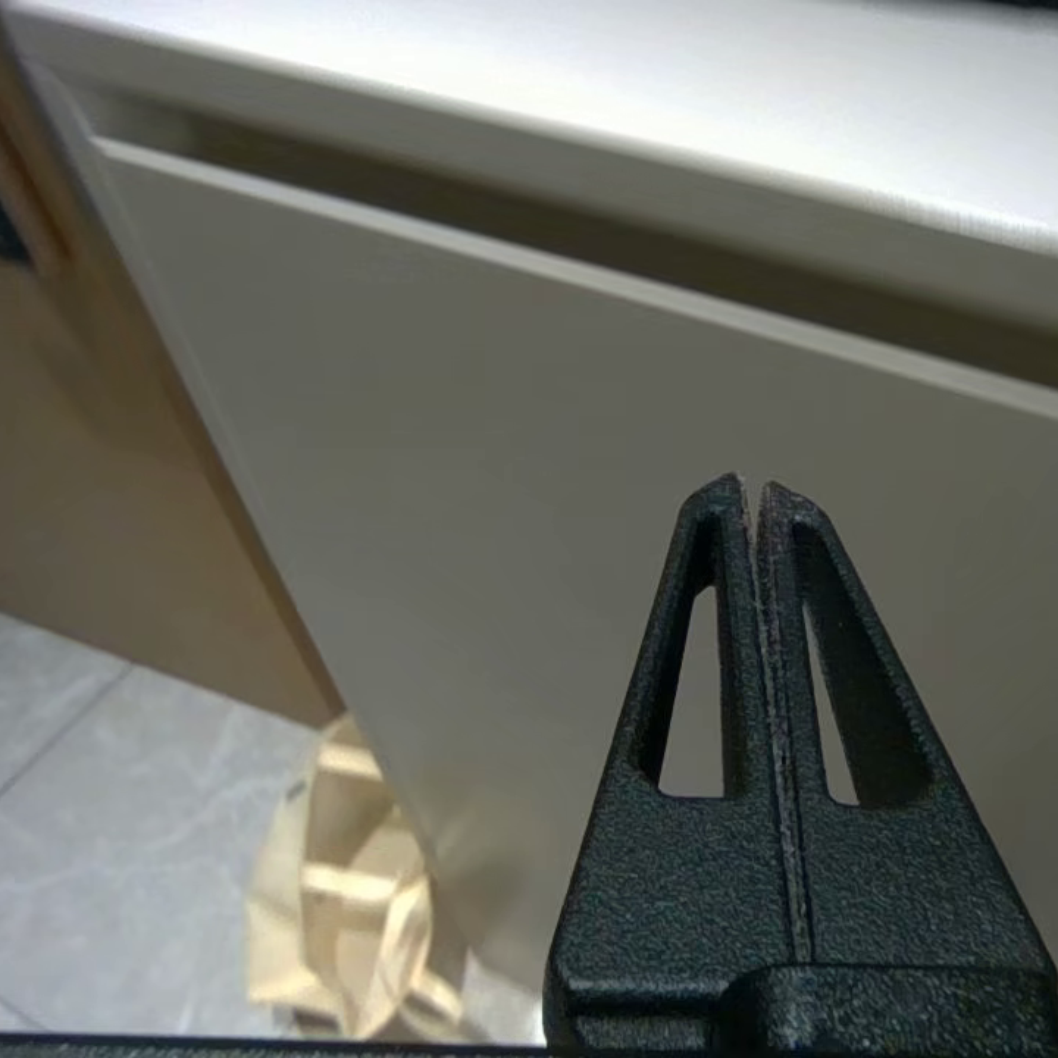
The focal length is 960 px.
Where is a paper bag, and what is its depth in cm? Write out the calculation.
Location: (350, 895)
Edges: (246, 959), (429, 872)
Apparent size = sqrt((429 - 246)^2 + (959 - 872)^2) = 203 px
True size: about 19.4 cm
Distance = focal length * true size / apparent size = 960 * 19.4 / 203 = 91.7 cm
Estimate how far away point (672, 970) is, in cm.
6.8
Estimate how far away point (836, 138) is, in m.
0.283
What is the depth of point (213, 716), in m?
1.159
